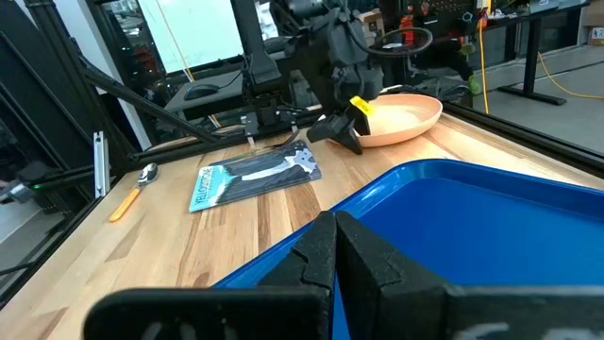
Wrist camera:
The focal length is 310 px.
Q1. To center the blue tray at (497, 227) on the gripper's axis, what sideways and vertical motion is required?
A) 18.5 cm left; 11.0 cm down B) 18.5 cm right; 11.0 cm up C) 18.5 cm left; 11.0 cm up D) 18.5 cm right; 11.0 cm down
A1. D

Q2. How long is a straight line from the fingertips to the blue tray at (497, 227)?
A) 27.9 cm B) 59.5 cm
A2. A

